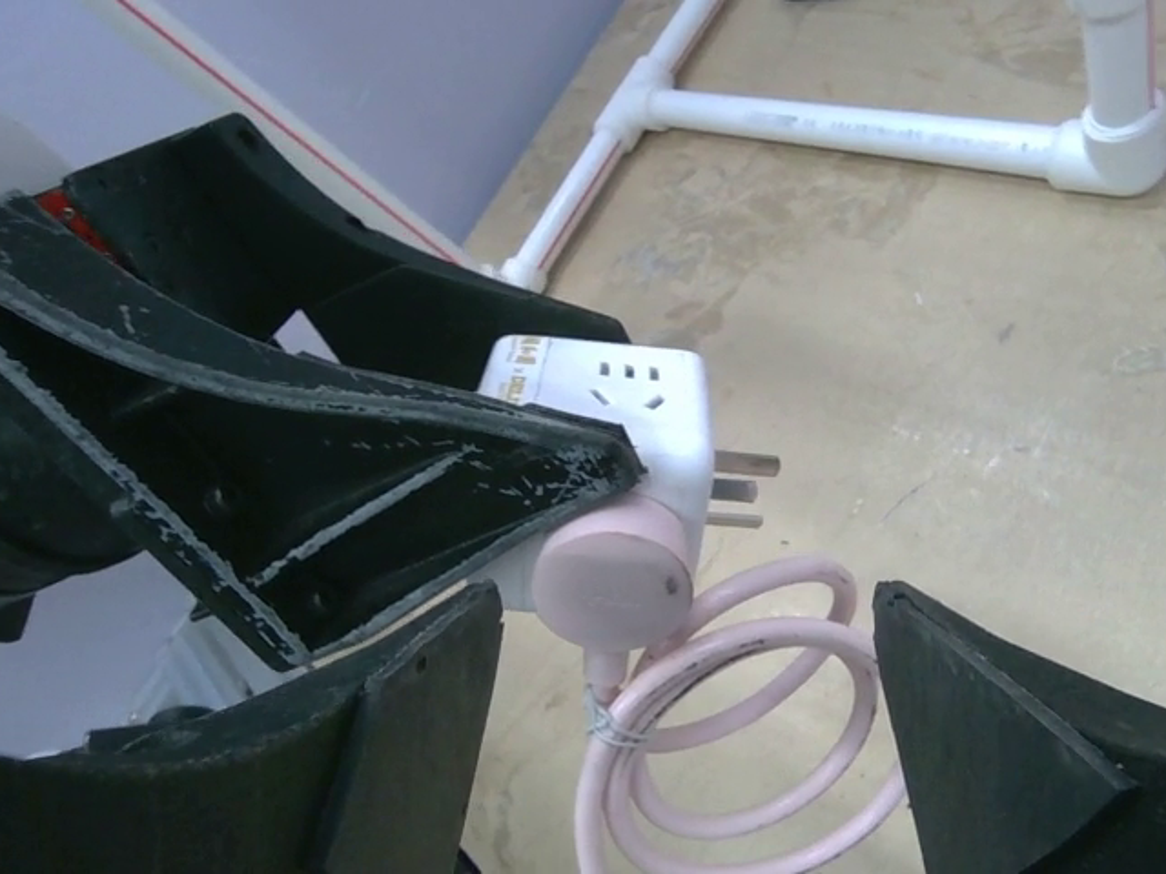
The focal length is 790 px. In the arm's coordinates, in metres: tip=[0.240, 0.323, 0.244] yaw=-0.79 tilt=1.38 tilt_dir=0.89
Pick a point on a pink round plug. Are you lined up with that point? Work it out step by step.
Pink round plug: pixel (611, 569)
Spot straight below the gripper: (982, 762)
Offset right in the image ≈ -0.025 m
Offset up in the image ≈ 0.012 m
Image right, in the arm's axes = (cos(yaw), sin(yaw)) = (cos(-0.79), sin(-0.79)) = (0.704, -0.710)
Image up, in the arm's axes = (-sin(yaw), cos(yaw)) = (0.710, 0.704)
Move = offset right · image right + offset up · image up = -0.025 · (0.704, -0.710) + 0.012 · (0.710, 0.704) = (-0.009, 0.026) m
Goal = tip + move = (0.240, 0.323) + (-0.009, 0.026) = (0.231, 0.349) m
Distance to move = √((-0.009)² + 0.026²) = 0.028 m
Lined up (within 0.02 m)? 0.028 ≥ 0.02, so no
